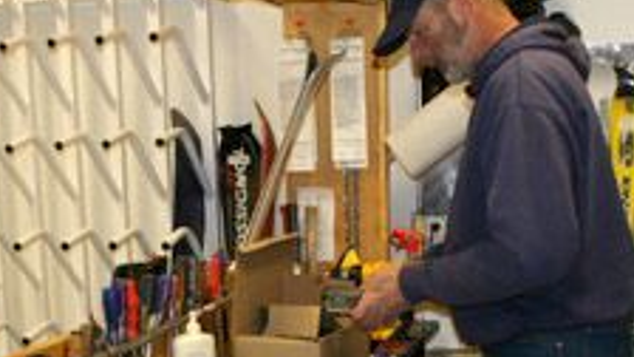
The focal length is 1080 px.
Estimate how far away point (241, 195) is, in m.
2.98
